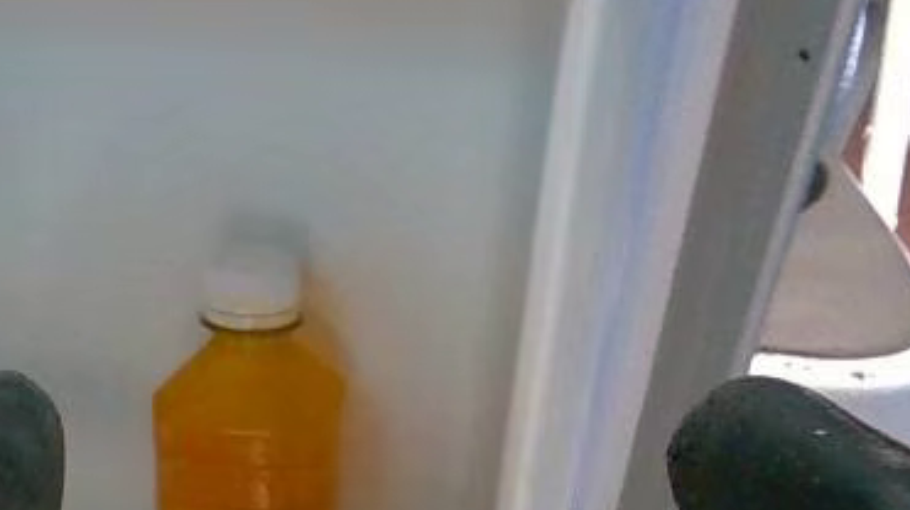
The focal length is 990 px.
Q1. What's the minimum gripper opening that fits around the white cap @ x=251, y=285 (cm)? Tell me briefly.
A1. From the image, the width of the white cap @ x=251, y=285 is estimated at 2.9cm.

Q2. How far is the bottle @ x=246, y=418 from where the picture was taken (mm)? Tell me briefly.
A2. The estimated depth of the bottle @ x=246, y=418 from the camera is 299mm.

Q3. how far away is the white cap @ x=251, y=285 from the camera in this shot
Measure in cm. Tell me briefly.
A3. Measured from the camera, the white cap @ x=251, y=285 is 29.6cm away.

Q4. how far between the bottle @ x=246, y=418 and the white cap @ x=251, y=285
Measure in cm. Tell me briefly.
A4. The real-world distance between the bottle @ x=246, y=418 and the white cap @ x=251, y=285 is approximately 4.0cm.

